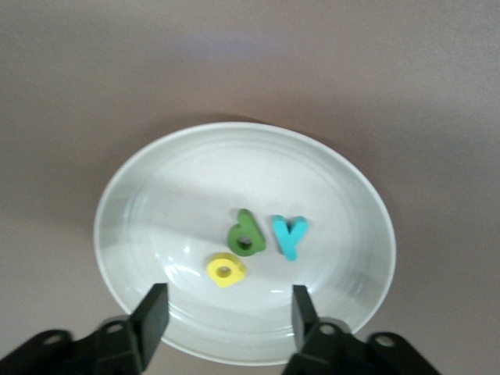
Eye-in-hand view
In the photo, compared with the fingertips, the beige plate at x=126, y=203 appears higher.
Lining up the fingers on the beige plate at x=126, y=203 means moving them 7 centimeters to the left and 5 centimeters up.
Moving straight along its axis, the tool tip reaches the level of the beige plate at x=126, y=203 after 4 centimeters.
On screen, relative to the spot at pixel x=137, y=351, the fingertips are higher.
